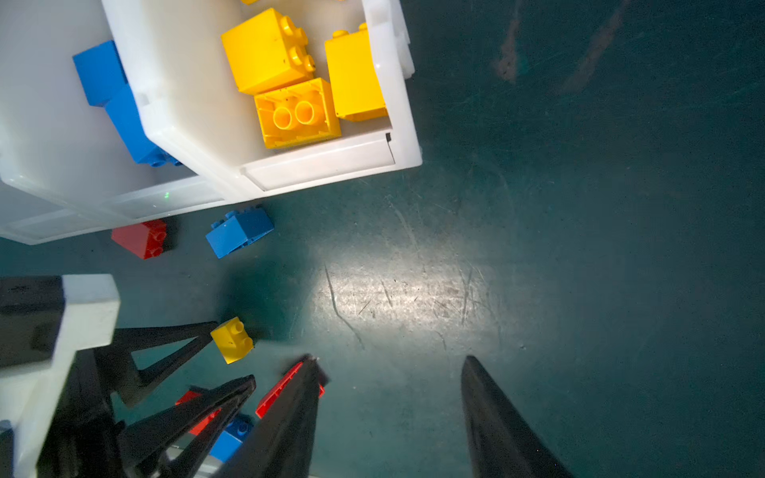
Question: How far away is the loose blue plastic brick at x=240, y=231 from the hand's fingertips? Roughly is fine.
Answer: 15 centimeters from the fingertips.

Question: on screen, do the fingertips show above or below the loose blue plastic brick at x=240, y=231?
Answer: In the 2D image, the fingertips are below the loose blue plastic brick at x=240, y=231.

